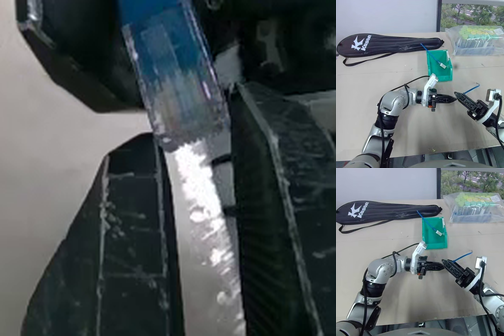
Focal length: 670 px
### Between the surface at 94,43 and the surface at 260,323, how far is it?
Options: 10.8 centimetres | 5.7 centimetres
5.7 centimetres

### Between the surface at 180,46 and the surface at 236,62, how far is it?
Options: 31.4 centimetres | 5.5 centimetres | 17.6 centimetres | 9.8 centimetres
5.5 centimetres

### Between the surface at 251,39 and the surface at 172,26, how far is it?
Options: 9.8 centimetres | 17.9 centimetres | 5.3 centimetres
5.3 centimetres

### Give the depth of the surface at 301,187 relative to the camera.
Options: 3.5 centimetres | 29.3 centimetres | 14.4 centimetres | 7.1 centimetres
7.1 centimetres

